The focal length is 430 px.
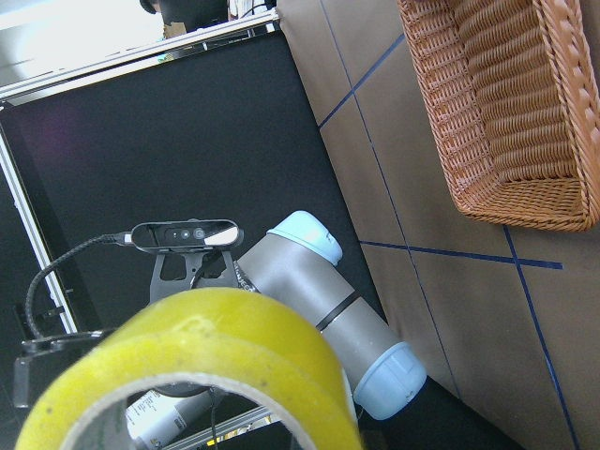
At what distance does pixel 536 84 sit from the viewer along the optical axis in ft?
1.58

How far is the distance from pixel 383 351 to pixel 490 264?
1.252ft

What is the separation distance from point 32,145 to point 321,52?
2.946 ft

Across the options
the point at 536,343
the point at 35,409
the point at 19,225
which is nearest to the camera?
the point at 35,409

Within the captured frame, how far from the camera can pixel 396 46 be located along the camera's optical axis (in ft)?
2.50

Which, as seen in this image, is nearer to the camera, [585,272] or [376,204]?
[585,272]

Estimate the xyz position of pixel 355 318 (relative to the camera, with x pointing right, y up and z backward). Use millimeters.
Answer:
(55, -96, -438)

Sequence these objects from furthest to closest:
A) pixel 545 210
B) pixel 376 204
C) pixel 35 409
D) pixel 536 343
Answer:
pixel 376 204 → pixel 536 343 → pixel 545 210 → pixel 35 409

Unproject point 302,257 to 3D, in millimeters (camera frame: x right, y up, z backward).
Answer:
(1, -35, -450)

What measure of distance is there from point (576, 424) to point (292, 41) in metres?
1.19

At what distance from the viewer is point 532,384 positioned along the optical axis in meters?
0.73

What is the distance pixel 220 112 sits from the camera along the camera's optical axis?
1387mm

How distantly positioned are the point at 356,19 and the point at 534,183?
0.53 meters

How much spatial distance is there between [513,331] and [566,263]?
8.74 inches

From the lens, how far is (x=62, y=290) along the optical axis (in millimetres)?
1261

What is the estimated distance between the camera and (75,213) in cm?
131.5

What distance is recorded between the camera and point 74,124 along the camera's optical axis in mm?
1316

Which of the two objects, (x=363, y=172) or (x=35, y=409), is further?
(x=363, y=172)

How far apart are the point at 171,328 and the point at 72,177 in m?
1.38

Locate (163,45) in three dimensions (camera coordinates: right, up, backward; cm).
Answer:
(-41.7, 54.0, -131.2)

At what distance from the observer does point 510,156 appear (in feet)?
1.85

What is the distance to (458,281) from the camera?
2.788 feet
